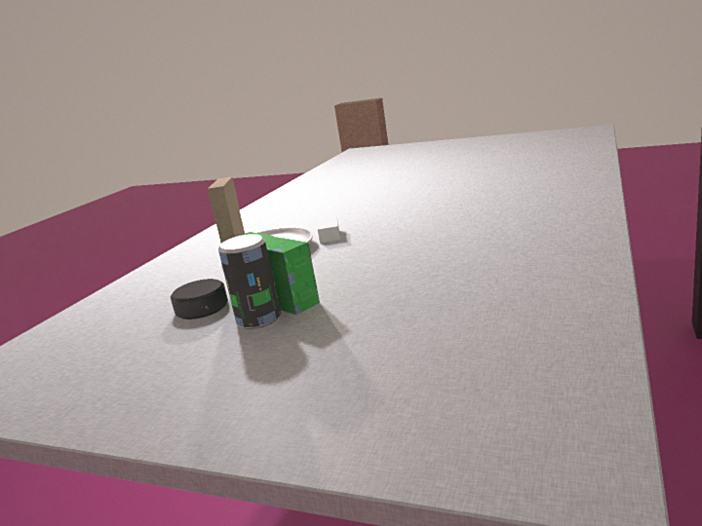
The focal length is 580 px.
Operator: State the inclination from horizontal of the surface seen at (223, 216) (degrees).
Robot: 90 degrees
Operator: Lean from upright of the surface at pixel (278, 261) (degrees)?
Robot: 0 degrees
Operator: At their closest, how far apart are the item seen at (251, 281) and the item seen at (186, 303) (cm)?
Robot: 5.3 cm
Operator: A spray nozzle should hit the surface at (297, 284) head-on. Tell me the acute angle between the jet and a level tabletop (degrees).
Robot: 0 degrees
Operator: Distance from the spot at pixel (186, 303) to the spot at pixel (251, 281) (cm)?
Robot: 14.3 cm
